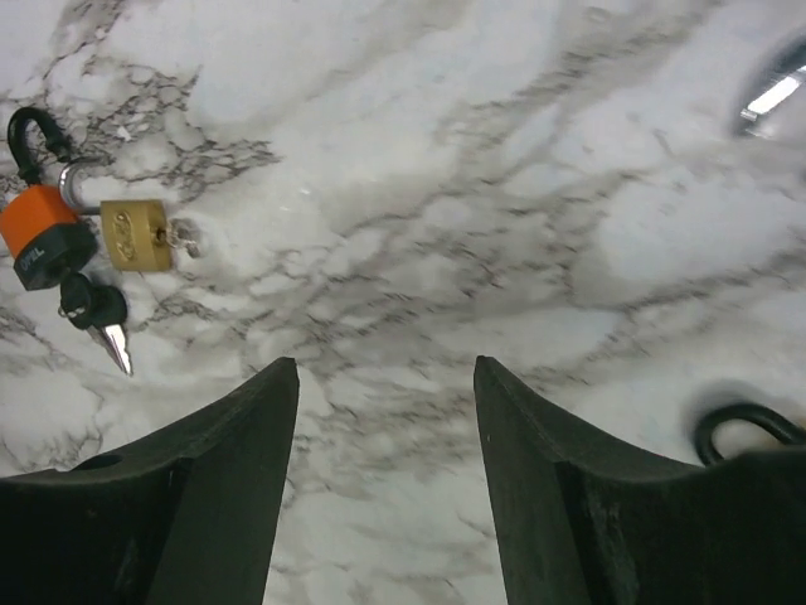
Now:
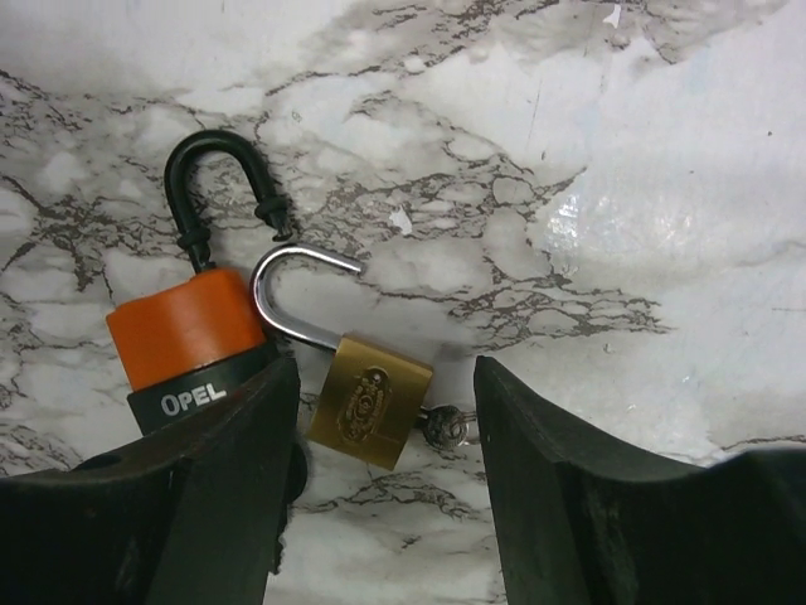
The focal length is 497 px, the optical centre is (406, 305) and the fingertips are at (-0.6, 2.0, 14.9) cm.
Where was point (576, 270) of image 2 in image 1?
[217, 134]
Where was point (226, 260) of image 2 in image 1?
[51, 182]
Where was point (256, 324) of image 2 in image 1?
[67, 211]
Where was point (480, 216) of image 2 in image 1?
[159, 116]
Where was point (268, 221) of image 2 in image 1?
[53, 151]
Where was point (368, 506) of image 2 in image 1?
[162, 321]
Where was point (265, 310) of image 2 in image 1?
[70, 204]
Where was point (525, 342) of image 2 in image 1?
[206, 190]
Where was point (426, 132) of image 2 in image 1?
[118, 73]
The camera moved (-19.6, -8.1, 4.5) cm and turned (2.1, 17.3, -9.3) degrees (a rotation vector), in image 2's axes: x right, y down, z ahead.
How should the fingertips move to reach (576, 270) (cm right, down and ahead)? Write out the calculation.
Match in image 1: (217, 134)
Lens distortion: small
With the camera's turn undone = (217, 134) rotated by (-2.1, -17.3, 9.3) degrees = (58, 80)
Parallax in x = 58 - 576 = -518 px
Pixels from centre = 58 - 406 = -348 px
Depth = (focal length * move right - pixels from centre * move ahead) / parallax = (497 * (-19.6) - (-348) * 4.5) / (-518) = (-9741.2 - (-1566)) / (-518) = -8175.2 / (-518) = 15.8 cm
Right of the camera = (x - centre x) * depth / focal length = (576 - 406) * 15.8 / 497 = 5.4 cm
Down from the camera = (y - centre y) * depth / focal length = (270 - 305) * 15.8 / 497 = -1.1 cm
From the fingertips = (right, down, depth) - fingertips = (5.4, -1.1, 15.8) - (-0.6, 2.0, 14.9) = (6.0, -3.1, 0.9) cm
Between the fingers? no
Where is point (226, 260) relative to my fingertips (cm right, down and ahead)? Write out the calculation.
Match in image 1: (51, 182)
Lens distortion: small
With the camera's turn undone = (51, 182) rotated by (-2.1, -17.3, 9.3) degrees = (-205, 76)
Parallax in x = -205 - 226 = -431 px
Pixels from centre = -205 - 406 = -611 px
Depth = (focal length * move right - pixels from centre * move ahead) / parallax = (497 * (-19.6) - (-611) * 4.5) / (-431) = (-9741.2 - (-2749.5)) / (-431) = -6991.7 / (-431) = 16.2 cm
Right of the camera = (x - centre x) * depth / focal length = (226 - 406) * 16.2 / 497 = -5.9 cm
Down from the camera = (y - centre y) * depth / focal length = (260 - 305) * 16.2 / 497 = -1.5 cm
From the fingertips = (right, down, depth) - fingertips = (-5.9, -1.5, 16.2) - (-0.6, 2.0, 14.9) = (-5.3, -3.5, 1.3) cm
Between the fingers? no
